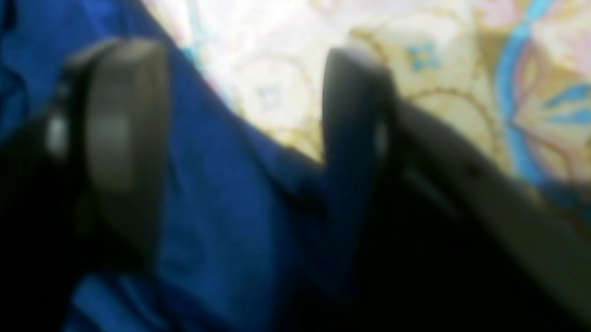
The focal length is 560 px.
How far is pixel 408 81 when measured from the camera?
19.0cm

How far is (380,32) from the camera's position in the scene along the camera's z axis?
191 millimetres

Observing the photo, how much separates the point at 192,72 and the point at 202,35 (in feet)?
0.05

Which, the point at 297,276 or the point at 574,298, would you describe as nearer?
the point at 574,298

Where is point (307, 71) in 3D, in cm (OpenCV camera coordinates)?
(0.4, -3.4, 20.0)

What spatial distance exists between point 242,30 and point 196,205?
0.07 metres

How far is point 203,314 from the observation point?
18.3 cm

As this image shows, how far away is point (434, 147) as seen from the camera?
0.292 ft

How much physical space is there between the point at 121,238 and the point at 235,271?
8.6cm

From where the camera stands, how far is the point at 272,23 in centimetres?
20.2

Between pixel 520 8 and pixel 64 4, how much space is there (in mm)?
171

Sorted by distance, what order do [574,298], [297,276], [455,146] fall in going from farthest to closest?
[297,276] → [455,146] → [574,298]

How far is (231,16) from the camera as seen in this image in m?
0.21

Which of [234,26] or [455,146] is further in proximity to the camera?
[234,26]

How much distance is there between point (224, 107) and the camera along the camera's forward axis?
20.9cm

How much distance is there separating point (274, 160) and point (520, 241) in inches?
4.74

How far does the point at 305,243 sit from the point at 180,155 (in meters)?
0.05

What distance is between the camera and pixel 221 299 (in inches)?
7.03

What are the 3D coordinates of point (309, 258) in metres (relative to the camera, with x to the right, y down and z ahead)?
(0.003, 0.028, 0.177)

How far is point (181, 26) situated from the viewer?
214 mm

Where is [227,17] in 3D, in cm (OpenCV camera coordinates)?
(-2.7, -5.7, 20.8)

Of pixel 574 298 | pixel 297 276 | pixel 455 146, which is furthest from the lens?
pixel 297 276
